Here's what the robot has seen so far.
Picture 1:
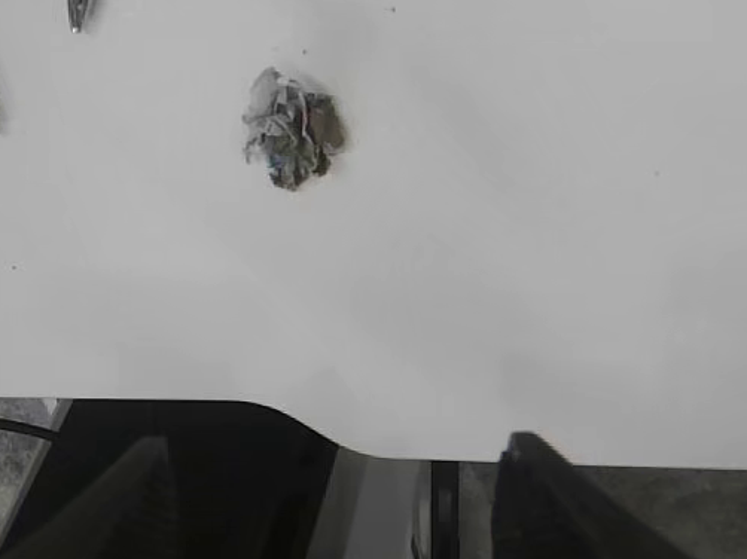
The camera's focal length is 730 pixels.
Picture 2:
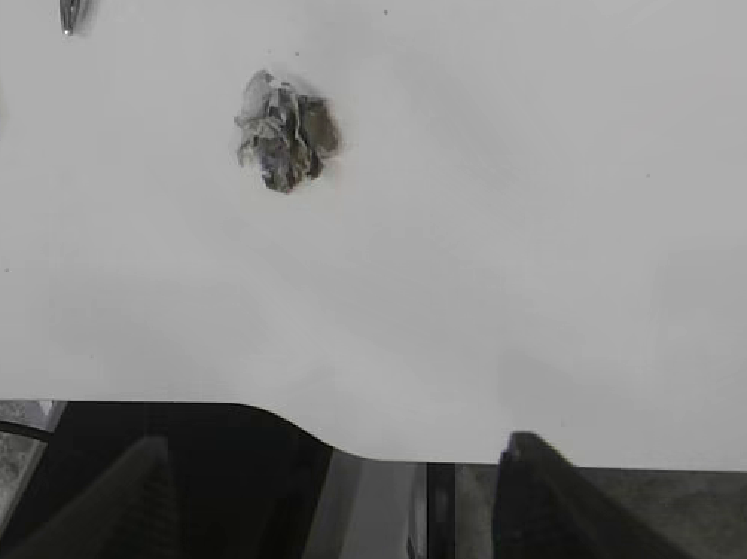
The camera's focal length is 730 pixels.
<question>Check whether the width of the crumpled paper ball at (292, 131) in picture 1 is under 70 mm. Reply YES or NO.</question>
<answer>YES</answer>
